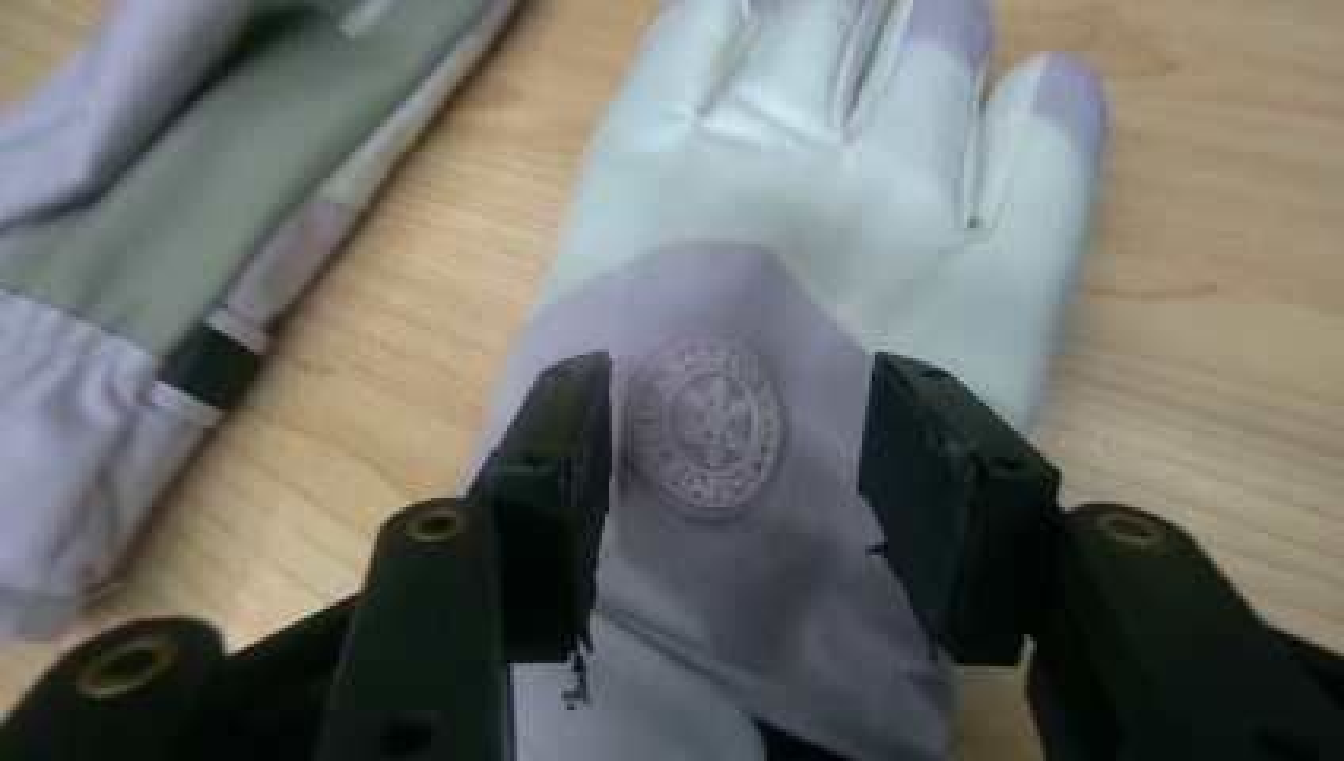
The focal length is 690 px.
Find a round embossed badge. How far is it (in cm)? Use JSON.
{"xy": [702, 407], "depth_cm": 9.8}
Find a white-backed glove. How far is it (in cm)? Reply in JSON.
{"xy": [822, 217], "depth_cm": 11.3}
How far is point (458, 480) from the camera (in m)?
0.158
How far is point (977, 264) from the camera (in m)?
0.110
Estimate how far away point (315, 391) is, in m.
0.174
